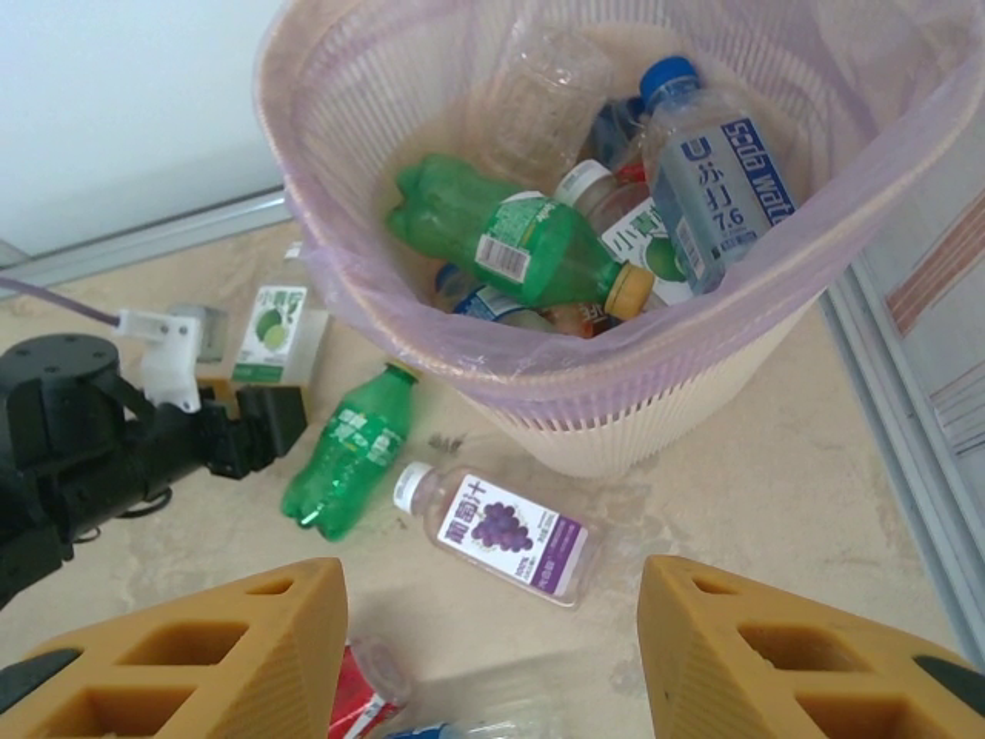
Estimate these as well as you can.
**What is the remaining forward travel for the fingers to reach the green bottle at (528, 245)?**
25.4 cm more.

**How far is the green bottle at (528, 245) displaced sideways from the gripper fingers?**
Close to 1.8 cm right.

